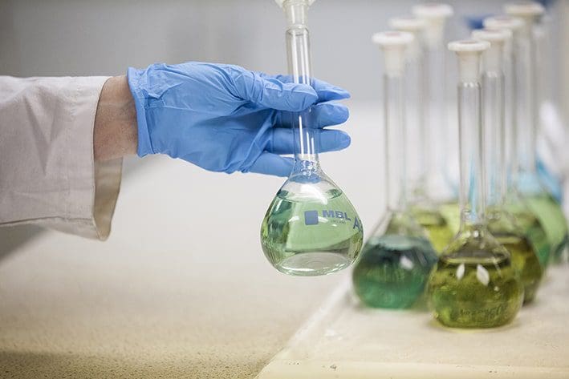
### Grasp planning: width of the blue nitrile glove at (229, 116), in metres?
0.09

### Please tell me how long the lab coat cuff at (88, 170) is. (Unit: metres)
0.14

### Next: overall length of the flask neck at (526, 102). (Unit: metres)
0.15

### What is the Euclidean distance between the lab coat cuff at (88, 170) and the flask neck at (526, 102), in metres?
0.52

